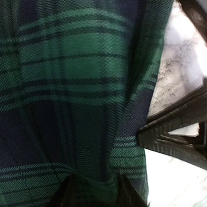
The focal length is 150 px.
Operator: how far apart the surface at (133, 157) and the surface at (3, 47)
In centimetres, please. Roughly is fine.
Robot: 12 centimetres
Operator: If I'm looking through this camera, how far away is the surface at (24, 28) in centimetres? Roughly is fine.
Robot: 6 centimetres
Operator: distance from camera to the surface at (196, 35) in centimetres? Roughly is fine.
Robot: 13 centimetres
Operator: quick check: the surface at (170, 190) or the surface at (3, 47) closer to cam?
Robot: the surface at (3, 47)
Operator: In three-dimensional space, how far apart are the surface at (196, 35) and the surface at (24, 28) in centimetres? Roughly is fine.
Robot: 17 centimetres
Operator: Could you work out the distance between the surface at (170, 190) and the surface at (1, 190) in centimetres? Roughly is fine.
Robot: 19 centimetres
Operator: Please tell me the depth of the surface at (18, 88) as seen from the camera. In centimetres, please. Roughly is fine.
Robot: 8 centimetres
